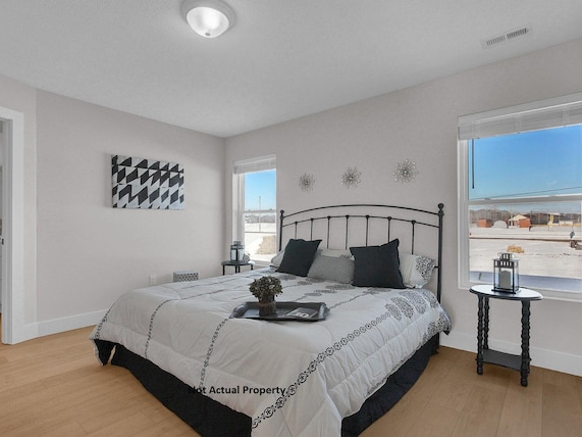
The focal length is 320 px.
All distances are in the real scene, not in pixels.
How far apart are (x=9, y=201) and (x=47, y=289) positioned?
94cm

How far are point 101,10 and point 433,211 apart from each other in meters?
3.07

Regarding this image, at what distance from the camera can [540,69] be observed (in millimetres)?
2611

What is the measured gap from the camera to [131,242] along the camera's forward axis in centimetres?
397

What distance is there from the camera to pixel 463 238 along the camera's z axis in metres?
2.98

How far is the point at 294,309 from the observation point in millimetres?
1967

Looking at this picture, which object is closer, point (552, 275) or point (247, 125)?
point (552, 275)

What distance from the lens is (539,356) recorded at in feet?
8.51

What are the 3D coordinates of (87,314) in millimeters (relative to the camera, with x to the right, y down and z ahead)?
(-2284, 1078, 3570)

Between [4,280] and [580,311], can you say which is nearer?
[580,311]

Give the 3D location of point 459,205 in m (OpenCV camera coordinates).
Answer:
(1.53, -0.12, 2.98)

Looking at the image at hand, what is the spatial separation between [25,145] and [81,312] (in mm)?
1832

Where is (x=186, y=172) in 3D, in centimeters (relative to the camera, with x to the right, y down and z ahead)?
(-149, -66, 456)

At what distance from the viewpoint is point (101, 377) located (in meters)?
2.37

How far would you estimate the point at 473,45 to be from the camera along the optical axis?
252cm

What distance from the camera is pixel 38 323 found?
10.5 feet

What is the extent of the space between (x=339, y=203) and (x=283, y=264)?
38.4 inches

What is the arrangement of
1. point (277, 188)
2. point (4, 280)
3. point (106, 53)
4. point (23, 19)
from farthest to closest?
point (277, 188), point (4, 280), point (106, 53), point (23, 19)

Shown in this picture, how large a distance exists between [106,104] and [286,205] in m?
2.43

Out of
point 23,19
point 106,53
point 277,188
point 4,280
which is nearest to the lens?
point 23,19

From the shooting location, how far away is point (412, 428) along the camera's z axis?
1.81 m

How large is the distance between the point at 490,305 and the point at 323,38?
8.45ft
